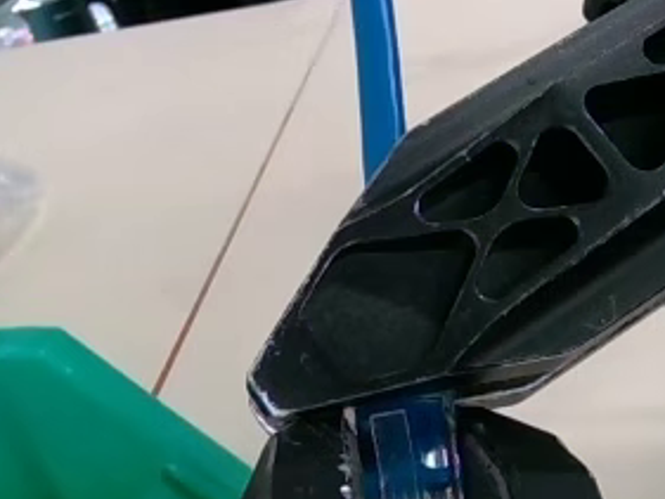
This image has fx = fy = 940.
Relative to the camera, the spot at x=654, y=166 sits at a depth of 9.2 cm.
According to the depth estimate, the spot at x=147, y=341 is 34.2 cm from the camera.
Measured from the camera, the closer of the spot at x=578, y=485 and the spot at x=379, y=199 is the spot at x=578, y=485.
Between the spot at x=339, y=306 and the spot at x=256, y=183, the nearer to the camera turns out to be the spot at x=339, y=306.
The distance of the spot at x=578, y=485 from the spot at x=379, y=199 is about 3.6 cm.
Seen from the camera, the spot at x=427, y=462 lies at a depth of 8.4 cm.
